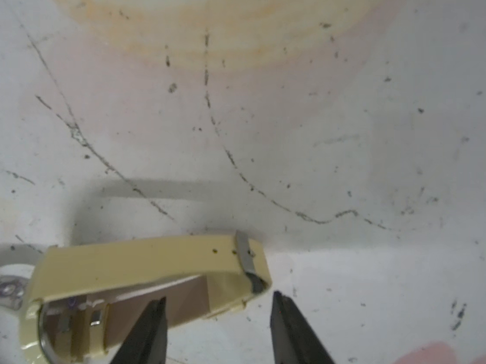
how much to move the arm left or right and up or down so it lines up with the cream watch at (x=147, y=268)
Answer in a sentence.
Lining the jaws up with the cream watch at (x=147, y=268) requires a translation of 0.022m left and 0.015m up.
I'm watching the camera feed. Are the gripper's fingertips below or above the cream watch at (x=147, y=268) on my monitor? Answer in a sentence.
The gripper's fingertips appear below the cream watch at (x=147, y=268) in the photo.
